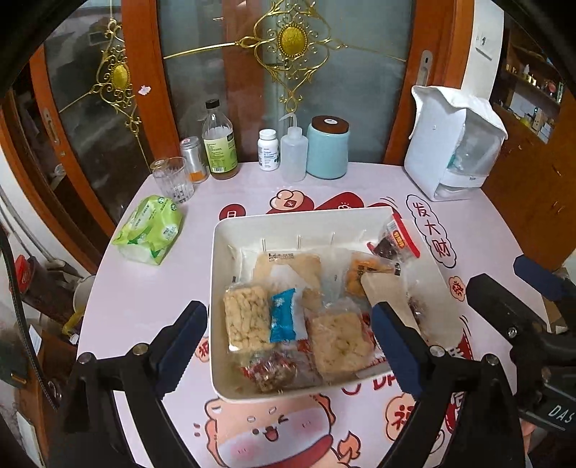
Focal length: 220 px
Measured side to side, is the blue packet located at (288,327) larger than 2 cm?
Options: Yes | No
Yes
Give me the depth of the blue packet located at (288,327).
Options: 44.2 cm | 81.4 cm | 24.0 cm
24.0 cm
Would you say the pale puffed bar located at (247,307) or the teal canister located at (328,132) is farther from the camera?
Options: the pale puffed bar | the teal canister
the teal canister
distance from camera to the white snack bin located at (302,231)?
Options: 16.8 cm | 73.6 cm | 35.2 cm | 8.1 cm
35.2 cm
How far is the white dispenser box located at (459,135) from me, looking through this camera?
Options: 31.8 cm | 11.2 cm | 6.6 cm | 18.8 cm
31.8 cm
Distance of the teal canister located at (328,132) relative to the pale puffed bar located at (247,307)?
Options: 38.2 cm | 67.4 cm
38.2 cm
